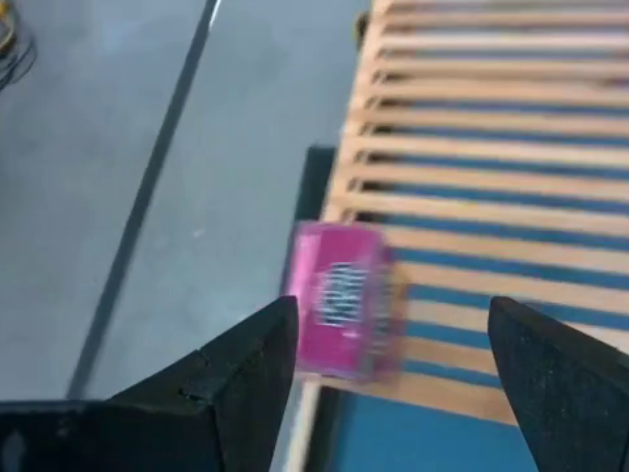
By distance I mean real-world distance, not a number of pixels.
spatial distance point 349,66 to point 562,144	1.45 metres
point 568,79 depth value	0.32 metres
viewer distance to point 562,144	0.31 metres
